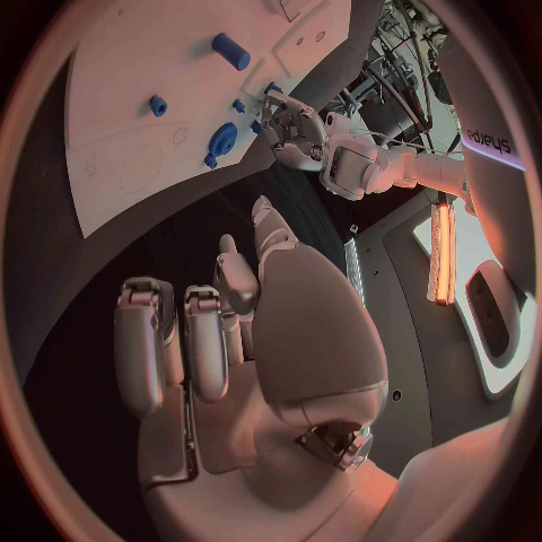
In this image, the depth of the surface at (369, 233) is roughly 2.3 meters.
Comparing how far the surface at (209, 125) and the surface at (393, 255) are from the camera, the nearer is the surface at (209, 125).
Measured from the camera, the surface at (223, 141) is 0.2 meters away.
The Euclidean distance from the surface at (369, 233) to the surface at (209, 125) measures 2.8 meters.
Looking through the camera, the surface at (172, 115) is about 0.1 meters away.
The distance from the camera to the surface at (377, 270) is 1.7 meters.
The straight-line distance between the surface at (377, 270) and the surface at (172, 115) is 2.3 meters.
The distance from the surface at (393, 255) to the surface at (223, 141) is 2.3 meters.
